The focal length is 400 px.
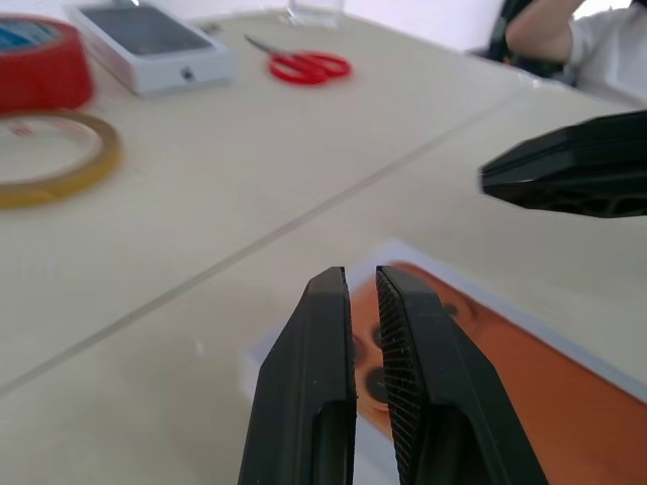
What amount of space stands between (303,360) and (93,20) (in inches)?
18.19

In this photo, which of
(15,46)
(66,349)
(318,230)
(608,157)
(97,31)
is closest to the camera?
(608,157)

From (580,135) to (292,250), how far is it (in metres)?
0.139

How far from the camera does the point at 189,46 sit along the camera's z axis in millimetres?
365

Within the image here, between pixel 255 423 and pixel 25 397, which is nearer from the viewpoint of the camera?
pixel 255 423

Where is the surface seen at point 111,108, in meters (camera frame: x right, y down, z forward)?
(-0.171, -0.111, 0.321)

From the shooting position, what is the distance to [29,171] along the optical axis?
243mm

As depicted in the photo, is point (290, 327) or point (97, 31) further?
point (97, 31)

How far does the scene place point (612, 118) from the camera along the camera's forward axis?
5.12 inches

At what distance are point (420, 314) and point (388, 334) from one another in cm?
1.1

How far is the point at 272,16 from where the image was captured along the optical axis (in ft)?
2.002

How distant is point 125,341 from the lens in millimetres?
166

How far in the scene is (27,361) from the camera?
0.155 m

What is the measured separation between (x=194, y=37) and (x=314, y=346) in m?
0.407

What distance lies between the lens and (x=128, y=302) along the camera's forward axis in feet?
0.593

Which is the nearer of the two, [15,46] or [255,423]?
[255,423]

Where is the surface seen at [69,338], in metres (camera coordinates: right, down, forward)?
(-0.105, 0.039, 0.164)

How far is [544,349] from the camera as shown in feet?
0.589

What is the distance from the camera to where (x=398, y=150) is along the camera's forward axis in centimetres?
31.6

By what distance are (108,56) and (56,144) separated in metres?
0.142

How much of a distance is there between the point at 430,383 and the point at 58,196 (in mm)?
246

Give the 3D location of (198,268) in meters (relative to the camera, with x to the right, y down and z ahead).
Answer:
(-0.062, 0.012, 0.201)

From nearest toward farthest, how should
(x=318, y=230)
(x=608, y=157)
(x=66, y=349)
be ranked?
(x=608, y=157) → (x=66, y=349) → (x=318, y=230)
